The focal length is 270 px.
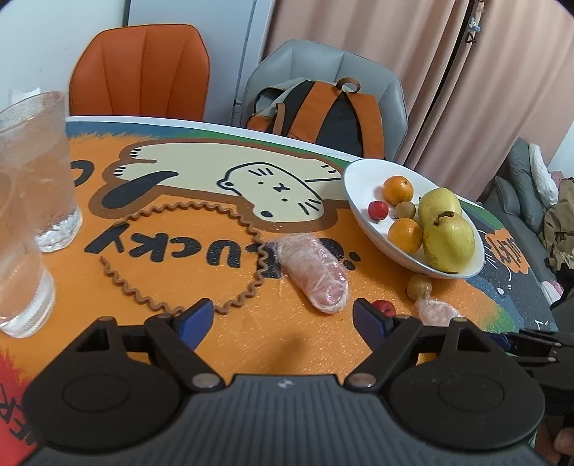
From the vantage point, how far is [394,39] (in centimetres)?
103.4

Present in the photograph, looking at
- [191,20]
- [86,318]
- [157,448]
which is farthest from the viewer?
[191,20]

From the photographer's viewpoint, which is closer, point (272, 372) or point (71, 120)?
point (272, 372)

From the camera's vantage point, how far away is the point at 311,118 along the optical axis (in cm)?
61.4

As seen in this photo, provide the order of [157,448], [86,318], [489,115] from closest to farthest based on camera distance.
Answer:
1. [157,448]
2. [86,318]
3. [489,115]

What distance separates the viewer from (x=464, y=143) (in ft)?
4.608

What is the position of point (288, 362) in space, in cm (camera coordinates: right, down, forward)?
(0.3, 8.8, 17.6)

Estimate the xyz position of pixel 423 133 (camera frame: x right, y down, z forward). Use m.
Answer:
(0.868, -0.652, 1.408)

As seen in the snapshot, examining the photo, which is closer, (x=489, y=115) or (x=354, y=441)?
(x=354, y=441)

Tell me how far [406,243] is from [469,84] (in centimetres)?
159.2

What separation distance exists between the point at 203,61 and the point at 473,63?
146.5 cm

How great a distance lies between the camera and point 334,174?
37.7 cm

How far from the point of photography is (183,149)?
335 millimetres

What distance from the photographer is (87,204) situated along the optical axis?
22.7cm

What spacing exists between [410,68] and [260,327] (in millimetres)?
1585

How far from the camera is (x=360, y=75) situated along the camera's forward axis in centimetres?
68.4

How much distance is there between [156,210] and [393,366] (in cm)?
24.6

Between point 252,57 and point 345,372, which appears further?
point 252,57

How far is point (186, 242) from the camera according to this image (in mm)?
229

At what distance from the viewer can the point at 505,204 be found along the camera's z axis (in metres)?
1.454

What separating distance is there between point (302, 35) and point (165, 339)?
1.499 metres

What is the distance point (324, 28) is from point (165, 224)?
1391 mm

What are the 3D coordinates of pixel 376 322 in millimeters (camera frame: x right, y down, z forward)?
(41, 37, 109)
